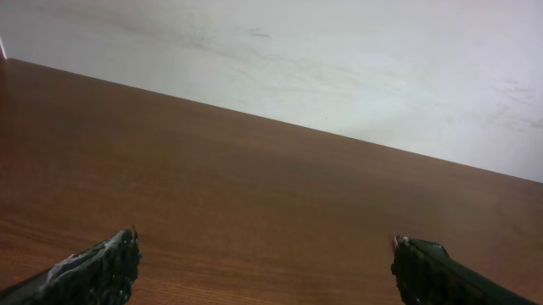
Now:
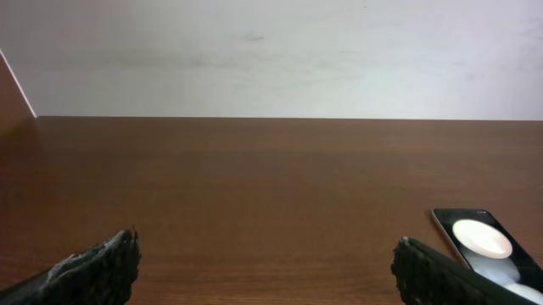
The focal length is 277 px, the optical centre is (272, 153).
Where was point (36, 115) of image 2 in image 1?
[6, 56]
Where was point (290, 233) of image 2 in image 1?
[260, 234]
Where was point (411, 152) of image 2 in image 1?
[385, 177]
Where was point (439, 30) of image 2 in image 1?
[432, 71]
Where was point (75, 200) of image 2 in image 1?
[38, 157]
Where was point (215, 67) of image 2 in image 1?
[215, 53]
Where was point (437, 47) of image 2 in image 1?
[427, 86]
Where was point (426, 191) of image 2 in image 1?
[392, 217]
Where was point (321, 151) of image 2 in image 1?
[301, 159]
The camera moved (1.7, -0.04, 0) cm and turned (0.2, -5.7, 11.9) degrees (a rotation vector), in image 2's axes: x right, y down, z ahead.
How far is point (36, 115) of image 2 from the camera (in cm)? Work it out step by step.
In image 1: (6, 56)
Lens distortion: small
Corrected for the turn = (6, 56) rotated by (-0.2, 5.7, -11.9) degrees = (42, 115)
Shift in x = 42 - 36 = 6 px, too small to triangulate
Depth ≈ 62.8 cm
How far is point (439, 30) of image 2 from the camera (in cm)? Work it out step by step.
In image 1: (432, 71)
Lens distortion: small
Corrected for the turn = (432, 71) rotated by (-0.2, 5.7, -11.9) degrees = (448, 31)
Shift in x = 448 - 439 = 9 px, too small to triangulate
Depth ≈ 52.5 cm
